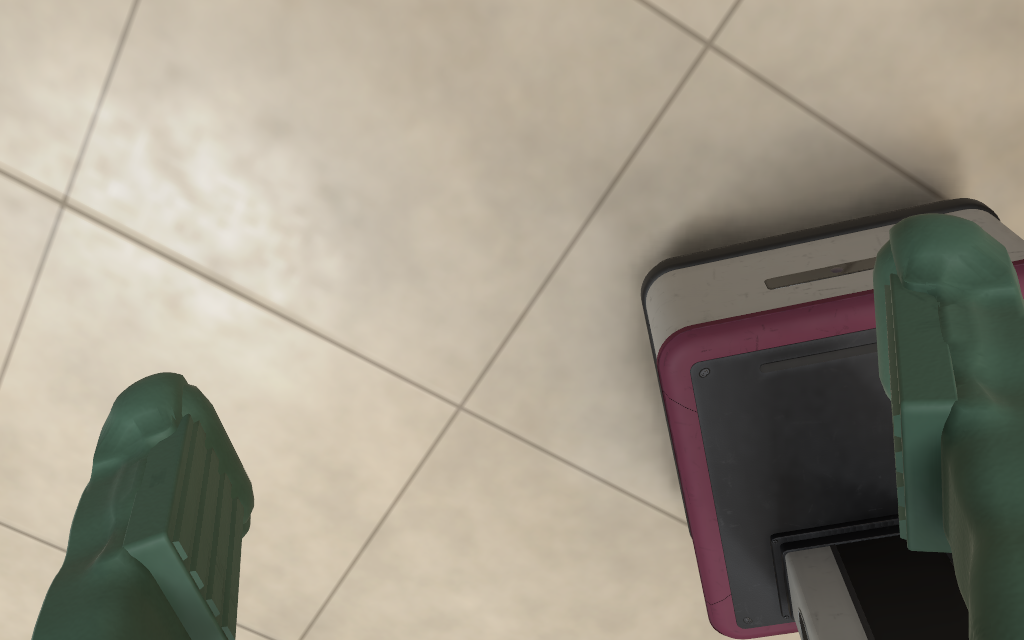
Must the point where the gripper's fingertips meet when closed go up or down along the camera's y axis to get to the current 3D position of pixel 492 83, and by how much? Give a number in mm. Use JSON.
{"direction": "up", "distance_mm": 270}

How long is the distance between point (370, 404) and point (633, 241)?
1.361 ft

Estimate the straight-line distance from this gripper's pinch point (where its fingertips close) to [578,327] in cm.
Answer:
95.7

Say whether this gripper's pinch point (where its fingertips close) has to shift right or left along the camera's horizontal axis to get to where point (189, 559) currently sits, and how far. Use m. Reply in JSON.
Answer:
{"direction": "left", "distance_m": 0.045}

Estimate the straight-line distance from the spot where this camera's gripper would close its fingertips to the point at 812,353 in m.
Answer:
0.74

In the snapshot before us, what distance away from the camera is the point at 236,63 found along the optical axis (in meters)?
0.95

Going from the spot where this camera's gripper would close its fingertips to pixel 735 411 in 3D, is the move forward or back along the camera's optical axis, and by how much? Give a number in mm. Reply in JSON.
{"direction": "forward", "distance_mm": 717}

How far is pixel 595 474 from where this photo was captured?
1.20 metres

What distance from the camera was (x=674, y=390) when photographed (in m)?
0.85

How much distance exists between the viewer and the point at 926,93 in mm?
937

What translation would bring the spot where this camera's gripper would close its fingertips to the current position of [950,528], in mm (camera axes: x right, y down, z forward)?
(43, 14, -43)

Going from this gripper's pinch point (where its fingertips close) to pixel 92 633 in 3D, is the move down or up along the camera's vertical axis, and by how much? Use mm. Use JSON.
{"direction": "down", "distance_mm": 26}

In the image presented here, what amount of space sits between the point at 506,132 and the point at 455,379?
13.30 inches

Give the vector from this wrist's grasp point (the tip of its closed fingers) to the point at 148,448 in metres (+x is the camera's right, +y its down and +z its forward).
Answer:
(-0.056, 0.010, -0.012)

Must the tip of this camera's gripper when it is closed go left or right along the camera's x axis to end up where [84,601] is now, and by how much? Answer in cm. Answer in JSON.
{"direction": "left", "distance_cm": 5.3}

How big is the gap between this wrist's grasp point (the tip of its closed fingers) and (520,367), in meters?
0.99

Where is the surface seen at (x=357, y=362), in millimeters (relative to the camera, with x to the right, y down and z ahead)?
(-203, 56, 1128)

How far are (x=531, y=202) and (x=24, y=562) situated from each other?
0.97m

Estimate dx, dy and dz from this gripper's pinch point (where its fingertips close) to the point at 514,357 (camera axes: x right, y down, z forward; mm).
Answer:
(-1, 40, 979)

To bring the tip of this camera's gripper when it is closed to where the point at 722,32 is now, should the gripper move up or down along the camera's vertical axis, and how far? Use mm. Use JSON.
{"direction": "up", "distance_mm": 315}
